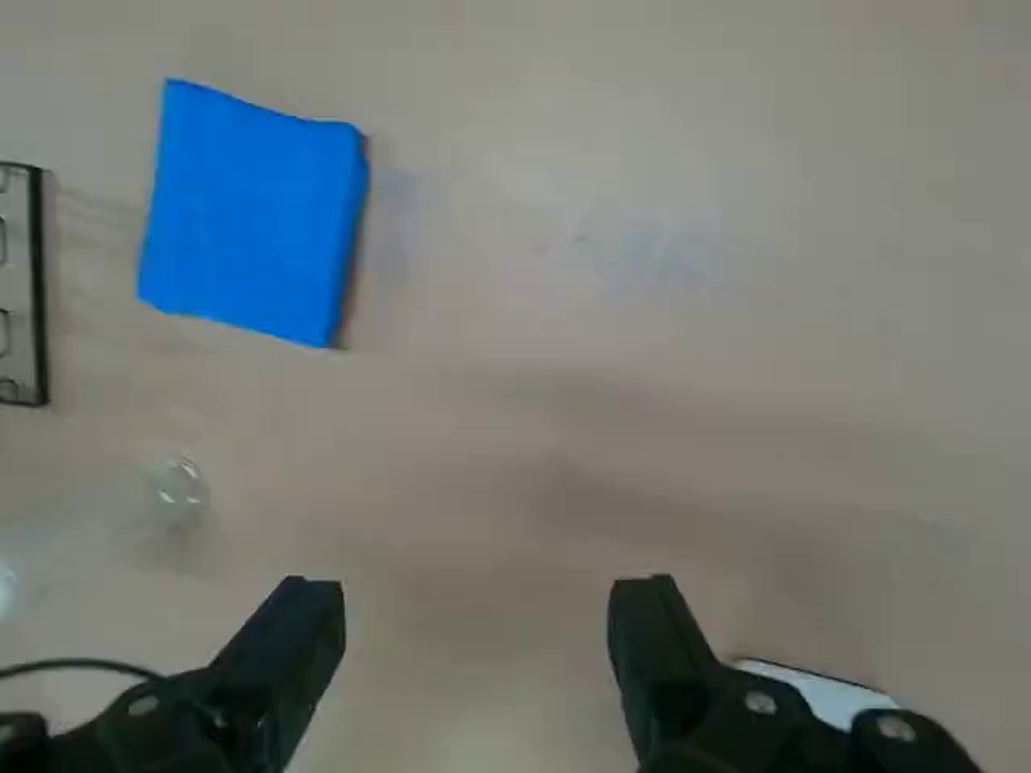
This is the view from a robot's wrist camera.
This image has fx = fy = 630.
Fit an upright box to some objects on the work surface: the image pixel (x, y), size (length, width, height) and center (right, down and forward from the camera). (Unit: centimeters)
1. blue folded cloth: [255, 211], [18.0, 17.7, 3.8], [-21.5, -14.1, 52.5] cm

